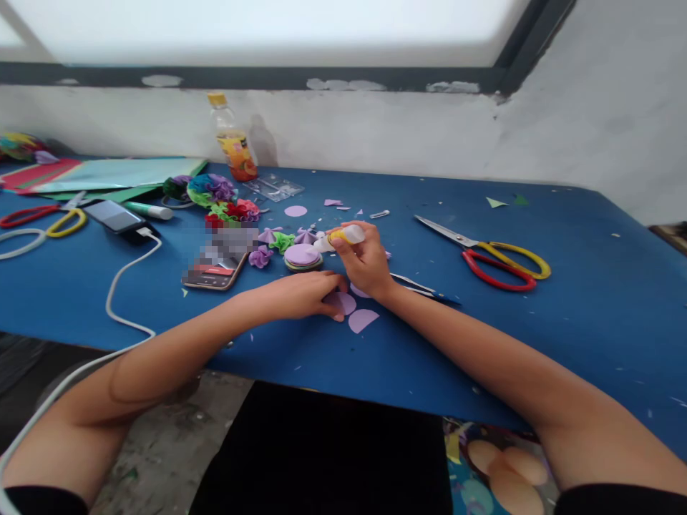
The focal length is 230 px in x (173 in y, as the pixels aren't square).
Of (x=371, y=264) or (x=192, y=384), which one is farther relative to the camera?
(x=192, y=384)

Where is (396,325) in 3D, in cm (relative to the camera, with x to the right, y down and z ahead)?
(6.6, 11.4, 30.1)

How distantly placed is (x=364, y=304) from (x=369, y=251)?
0.104 meters

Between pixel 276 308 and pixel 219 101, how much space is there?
503 mm

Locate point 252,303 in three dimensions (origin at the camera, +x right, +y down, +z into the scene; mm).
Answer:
(-89, 59, 213)

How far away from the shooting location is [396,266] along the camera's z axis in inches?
14.64

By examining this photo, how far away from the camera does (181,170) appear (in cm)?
53.4

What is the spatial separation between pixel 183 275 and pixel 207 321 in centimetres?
16.4

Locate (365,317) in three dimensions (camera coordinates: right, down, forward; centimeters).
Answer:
(2.8, 10.4, 30.5)

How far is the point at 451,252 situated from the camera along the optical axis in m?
0.396

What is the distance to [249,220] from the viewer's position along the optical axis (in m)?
0.413

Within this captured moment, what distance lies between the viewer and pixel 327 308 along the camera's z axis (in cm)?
27.6

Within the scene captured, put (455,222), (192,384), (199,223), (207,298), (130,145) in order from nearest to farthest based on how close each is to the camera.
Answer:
(207,298)
(199,223)
(455,222)
(130,145)
(192,384)

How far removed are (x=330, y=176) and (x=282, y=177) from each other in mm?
118

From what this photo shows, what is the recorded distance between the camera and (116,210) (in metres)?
0.365

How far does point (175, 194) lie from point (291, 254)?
12.62 inches

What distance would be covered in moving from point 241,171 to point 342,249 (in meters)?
0.415

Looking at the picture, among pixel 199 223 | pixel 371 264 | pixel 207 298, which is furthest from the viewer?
pixel 199 223

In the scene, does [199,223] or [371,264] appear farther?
[199,223]

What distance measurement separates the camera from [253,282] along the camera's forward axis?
334 mm

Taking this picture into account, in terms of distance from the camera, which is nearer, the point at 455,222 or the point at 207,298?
the point at 207,298

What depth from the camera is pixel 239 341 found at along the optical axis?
0.271 m

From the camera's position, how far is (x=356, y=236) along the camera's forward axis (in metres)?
0.274
